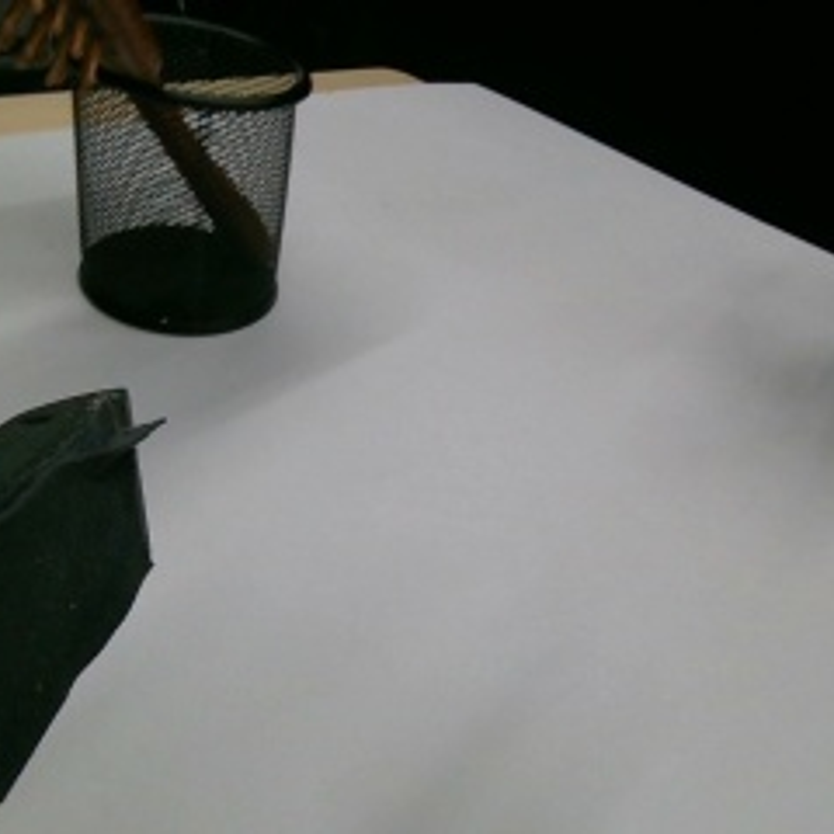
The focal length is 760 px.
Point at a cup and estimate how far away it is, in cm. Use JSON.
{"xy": [116, 172], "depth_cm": 26.1}
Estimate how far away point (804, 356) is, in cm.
44.3
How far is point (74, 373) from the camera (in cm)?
27.2
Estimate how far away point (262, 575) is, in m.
0.226
